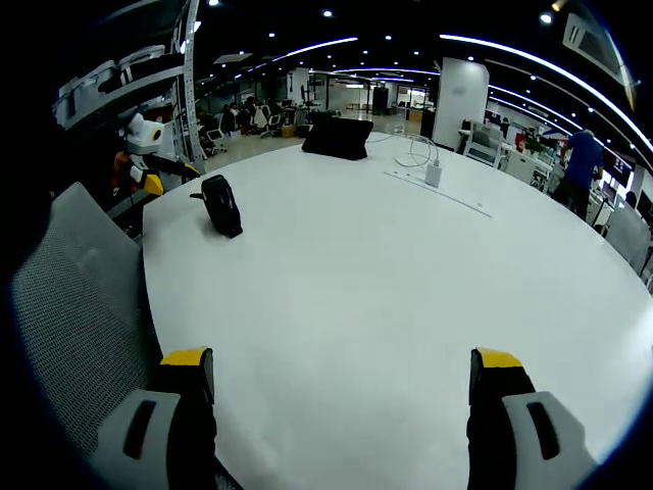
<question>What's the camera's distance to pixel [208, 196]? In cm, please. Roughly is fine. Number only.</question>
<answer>30</answer>
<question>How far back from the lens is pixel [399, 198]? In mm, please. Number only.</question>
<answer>429</answer>
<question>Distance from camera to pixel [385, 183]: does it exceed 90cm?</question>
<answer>No.</answer>
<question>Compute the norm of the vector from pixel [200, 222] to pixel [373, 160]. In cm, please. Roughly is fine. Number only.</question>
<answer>52</answer>
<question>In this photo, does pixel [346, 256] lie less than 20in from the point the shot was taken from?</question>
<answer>Yes.</answer>
